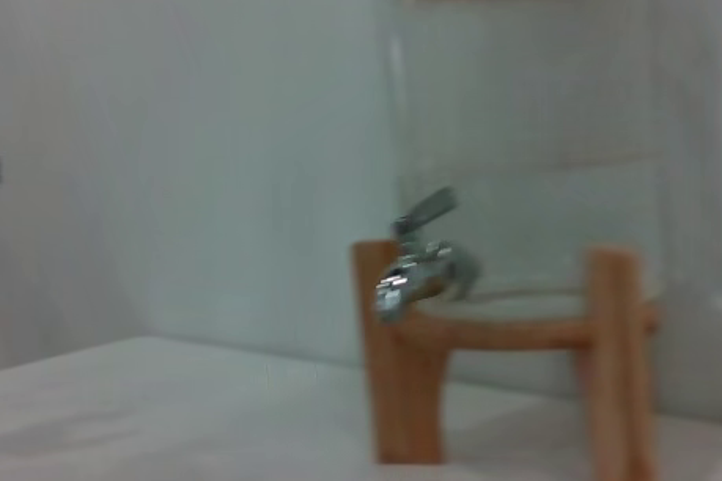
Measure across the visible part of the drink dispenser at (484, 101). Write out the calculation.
Real size: about 14.0 cm
Edges: (393, 102), (649, 101)
Apparent size = sqrt((649 - 393)^2 + (102 - 101)^2) = 256 px
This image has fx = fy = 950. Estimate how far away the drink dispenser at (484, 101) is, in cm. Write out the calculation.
Depth = focal length * real size / apparent size = 950 * 14.0 / 256 = 52.0 cm
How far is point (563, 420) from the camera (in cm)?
66.9
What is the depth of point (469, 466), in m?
0.594
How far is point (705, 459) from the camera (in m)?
0.572
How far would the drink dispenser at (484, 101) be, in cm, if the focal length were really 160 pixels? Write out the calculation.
Depth = focal length * real size / apparent size = 160 * 14.0 / 256 = 8.8 cm
